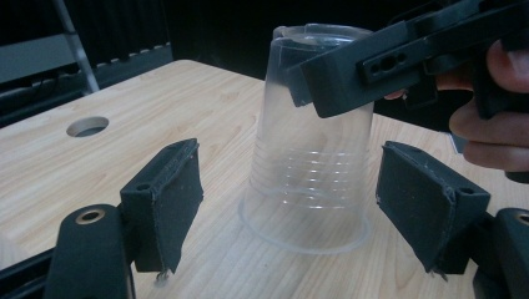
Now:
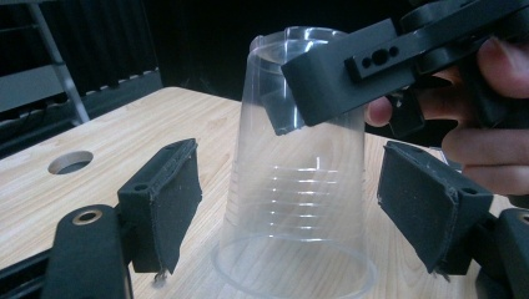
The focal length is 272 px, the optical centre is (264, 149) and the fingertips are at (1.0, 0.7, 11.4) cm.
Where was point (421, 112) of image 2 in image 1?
[435, 88]
